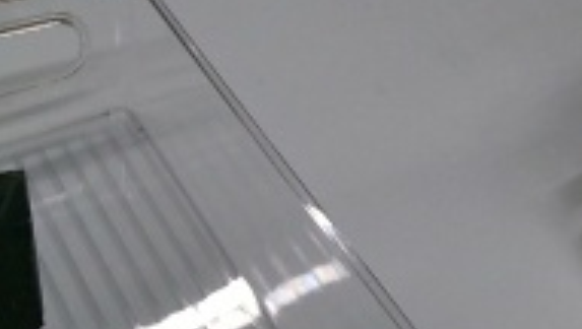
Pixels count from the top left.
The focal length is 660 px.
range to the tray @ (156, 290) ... 25 cm
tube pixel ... Not in this picture
